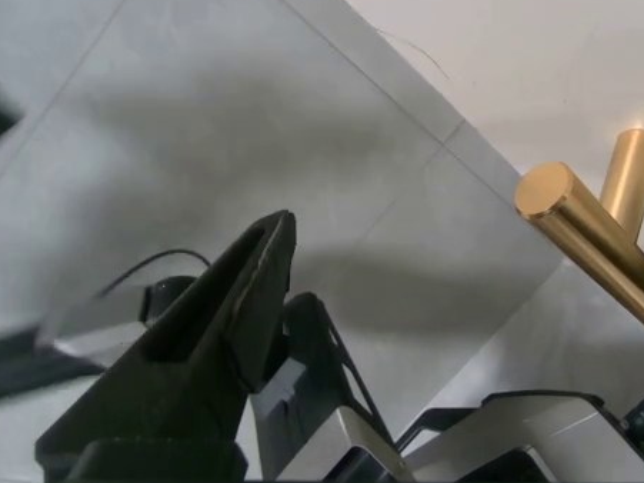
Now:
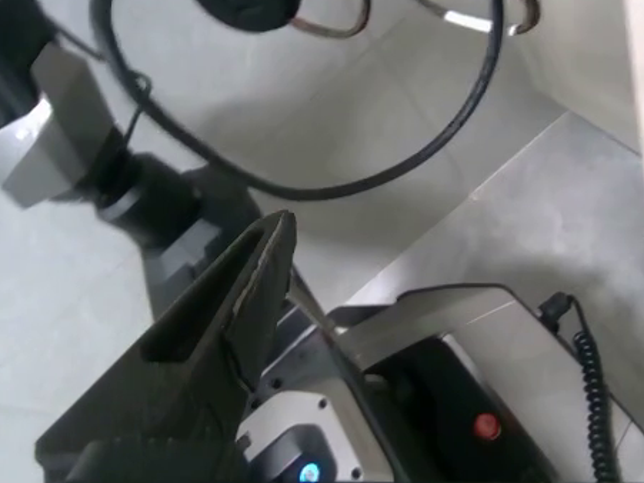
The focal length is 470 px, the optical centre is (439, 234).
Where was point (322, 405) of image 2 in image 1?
out of view
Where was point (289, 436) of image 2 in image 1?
out of view
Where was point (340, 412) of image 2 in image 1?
out of view
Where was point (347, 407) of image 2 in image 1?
out of view
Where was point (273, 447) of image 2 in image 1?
out of view
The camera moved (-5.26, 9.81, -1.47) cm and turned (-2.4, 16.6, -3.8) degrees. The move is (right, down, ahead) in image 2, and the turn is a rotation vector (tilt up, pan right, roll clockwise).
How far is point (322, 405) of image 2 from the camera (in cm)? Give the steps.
Same point in image 1: out of view, so can't triangulate
Depth by eye ≈ 46.9 cm
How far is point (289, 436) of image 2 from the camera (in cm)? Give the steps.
Same point in image 1: out of view, so can't triangulate
Depth by eye ≈ 46.5 cm
